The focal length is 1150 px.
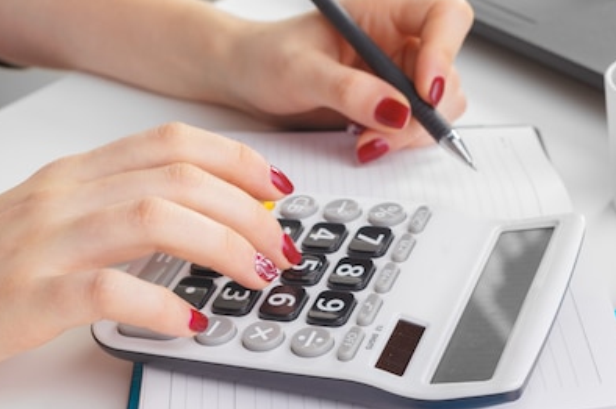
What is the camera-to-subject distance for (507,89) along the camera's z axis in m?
0.81

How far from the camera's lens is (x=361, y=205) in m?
0.61

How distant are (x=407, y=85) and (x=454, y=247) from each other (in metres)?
0.17

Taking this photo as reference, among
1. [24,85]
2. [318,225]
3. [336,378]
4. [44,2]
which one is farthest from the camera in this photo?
[24,85]

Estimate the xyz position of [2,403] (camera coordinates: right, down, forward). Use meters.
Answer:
(-0.14, 0.09, 0.55)

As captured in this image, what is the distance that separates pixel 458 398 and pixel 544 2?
453mm

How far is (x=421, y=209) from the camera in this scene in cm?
60

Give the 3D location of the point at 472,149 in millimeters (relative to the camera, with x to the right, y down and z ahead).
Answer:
(102, -34, 703)

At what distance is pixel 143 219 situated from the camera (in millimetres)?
535

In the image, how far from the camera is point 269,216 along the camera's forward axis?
568 millimetres

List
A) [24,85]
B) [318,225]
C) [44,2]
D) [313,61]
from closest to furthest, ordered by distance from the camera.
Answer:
[318,225], [313,61], [44,2], [24,85]

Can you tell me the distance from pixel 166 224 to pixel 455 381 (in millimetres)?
153

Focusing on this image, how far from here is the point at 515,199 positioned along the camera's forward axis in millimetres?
647

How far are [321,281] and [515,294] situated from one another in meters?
0.09

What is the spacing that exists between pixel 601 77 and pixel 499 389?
340mm

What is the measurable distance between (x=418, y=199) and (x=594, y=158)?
0.14 m

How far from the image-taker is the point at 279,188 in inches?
24.1

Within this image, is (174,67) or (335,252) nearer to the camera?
(335,252)

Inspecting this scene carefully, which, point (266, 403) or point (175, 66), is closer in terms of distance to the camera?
point (266, 403)

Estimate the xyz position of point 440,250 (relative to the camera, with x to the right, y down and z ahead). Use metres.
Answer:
(0.07, 0.02, 0.57)

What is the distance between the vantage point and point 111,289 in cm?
51

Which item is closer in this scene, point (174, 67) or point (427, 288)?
point (427, 288)

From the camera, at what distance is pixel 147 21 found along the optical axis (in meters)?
0.84
